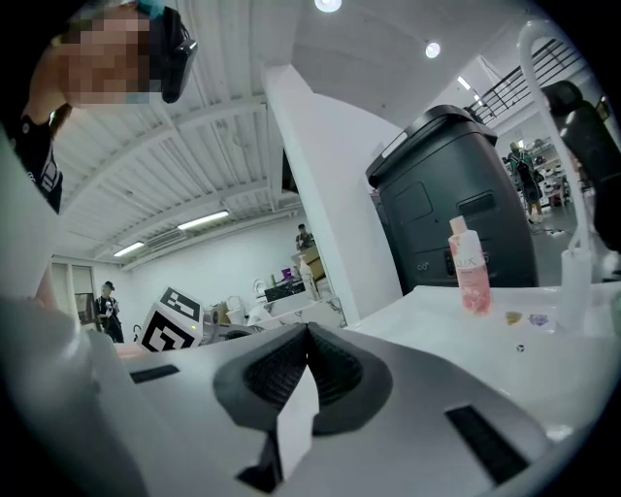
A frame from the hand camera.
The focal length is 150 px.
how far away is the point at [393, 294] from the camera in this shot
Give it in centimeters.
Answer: 57.2 cm
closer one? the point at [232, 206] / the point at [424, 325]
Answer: the point at [424, 325]
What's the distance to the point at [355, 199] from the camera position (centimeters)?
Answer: 60.0 cm
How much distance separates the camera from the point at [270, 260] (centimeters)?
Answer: 407.3 cm
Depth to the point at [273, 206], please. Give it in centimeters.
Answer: 354.4 cm
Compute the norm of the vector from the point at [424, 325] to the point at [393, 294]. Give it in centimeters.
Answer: 31.1 cm
